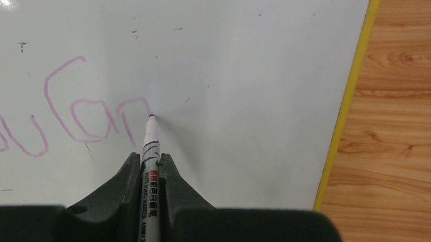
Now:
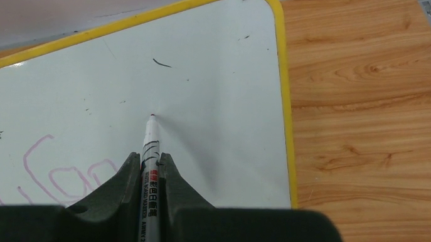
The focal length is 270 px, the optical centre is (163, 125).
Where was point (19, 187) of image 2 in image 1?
[32, 116]
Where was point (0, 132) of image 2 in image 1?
[23, 44]
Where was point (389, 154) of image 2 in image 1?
[411, 145]
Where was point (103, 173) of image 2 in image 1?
[134, 115]
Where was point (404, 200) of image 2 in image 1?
[418, 192]
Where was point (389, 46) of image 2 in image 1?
[429, 36]
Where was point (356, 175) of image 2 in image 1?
[374, 162]
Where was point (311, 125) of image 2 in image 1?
hidden
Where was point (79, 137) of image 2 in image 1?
[117, 65]
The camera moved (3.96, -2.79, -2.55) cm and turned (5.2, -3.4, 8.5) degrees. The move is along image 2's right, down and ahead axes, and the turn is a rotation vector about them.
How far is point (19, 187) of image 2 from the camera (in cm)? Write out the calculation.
Match in image 1: (32, 116)
Lens distortion: small
Without the rotation = (32, 116) rotated by (-5.2, 3.4, -8.5) degrees = (53, 158)
Shift in x = 53 - 19 = 34 px
Pixels from centre = 53 - 163 = -110 px
Depth = (focal length * move right - pixels from centre * move ahead) / shift = (270 * 3.96 - (-110) * (-2.55)) / 34 = (1069.2 - 280.5) / 34 = 788.7 / 34 = 23.2 cm
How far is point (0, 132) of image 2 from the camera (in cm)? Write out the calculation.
Match in image 1: (23, 44)
Lens distortion: small
Without the rotation = (23, 44) rotated by (-5.2, 3.4, -8.5) degrees = (37, 91)
Shift in y = 91 - 132 = -41 px
Pixels from centre = 91 - 125 = -34 px
Depth = (focal length * move down - pixels from centre * move ahead) / shift = (270 * (-2.79) - (-34) * (-2.55)) / (-41) = (-753.3 - 86.7) / (-41) = -840 / (-41) = 20.5 cm
